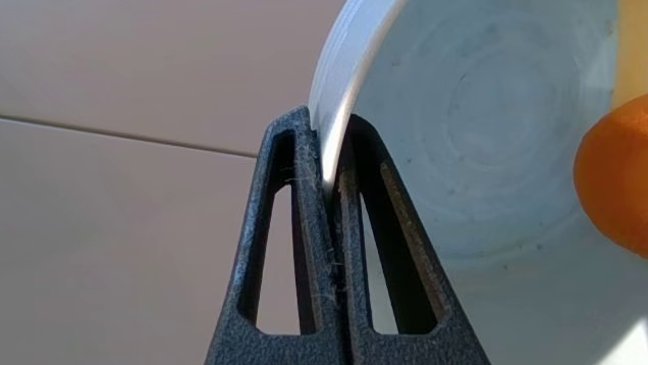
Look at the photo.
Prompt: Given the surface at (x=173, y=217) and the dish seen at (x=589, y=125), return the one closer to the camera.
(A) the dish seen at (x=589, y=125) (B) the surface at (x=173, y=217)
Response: (A)

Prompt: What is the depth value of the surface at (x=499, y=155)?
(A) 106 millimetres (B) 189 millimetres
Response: (B)

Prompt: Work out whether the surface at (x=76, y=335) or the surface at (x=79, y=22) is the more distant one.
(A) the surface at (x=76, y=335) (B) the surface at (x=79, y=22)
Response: (B)

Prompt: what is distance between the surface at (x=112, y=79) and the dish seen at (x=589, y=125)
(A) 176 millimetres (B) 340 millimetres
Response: (B)

